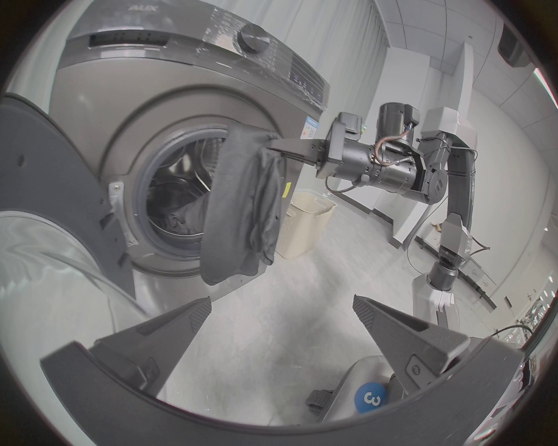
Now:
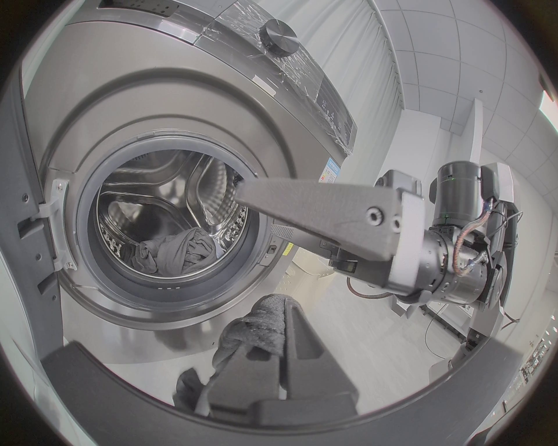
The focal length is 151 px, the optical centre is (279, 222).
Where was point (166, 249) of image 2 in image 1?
[190, 214]
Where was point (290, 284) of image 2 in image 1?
[293, 225]
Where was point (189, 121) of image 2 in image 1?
[202, 118]
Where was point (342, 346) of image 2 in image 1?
[344, 273]
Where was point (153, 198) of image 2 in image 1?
[167, 177]
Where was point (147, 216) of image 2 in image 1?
[161, 194]
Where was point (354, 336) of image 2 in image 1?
[354, 266]
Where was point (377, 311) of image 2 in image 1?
[375, 245]
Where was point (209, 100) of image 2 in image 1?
[212, 100]
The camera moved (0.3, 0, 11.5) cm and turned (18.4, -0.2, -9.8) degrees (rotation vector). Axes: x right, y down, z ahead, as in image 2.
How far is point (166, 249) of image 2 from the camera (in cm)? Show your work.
Same point in image 1: (190, 214)
Lens distortion: too large to triangulate
Depth ≈ 35.2 cm
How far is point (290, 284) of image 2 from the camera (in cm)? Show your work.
Same point in image 1: (293, 225)
Lens distortion: small
Without the rotation = (293, 225) rotated by (-18.4, 0.2, 9.8) degrees = (289, 278)
Parallax in y = 278 - 284 = -6 px, too small to triangulate
Depth ≈ 63.5 cm
